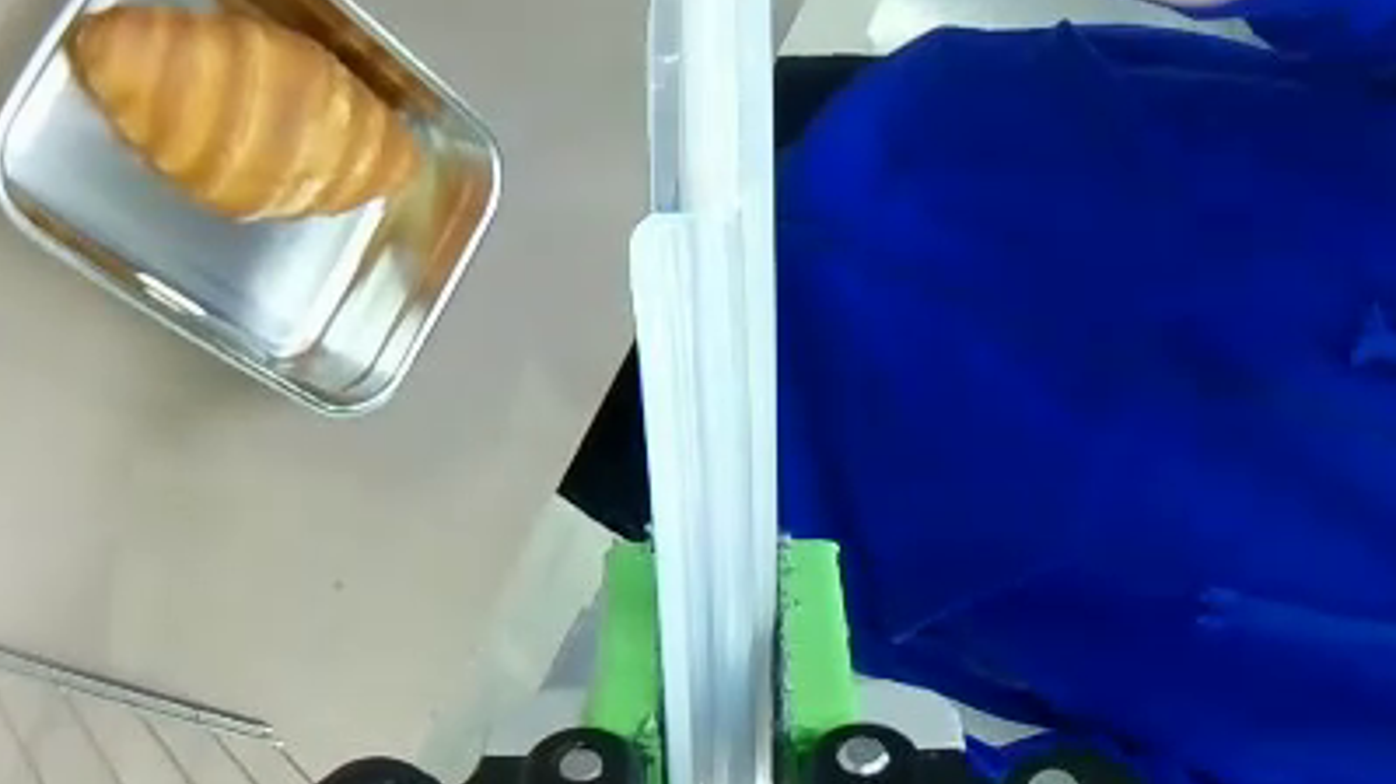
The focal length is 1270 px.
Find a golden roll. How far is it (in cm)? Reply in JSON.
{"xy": [236, 106], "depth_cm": 42.2}
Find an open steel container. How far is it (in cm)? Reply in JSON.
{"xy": [260, 281], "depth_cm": 48.6}
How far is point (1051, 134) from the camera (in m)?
0.573
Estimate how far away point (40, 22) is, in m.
0.404
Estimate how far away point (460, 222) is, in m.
0.497
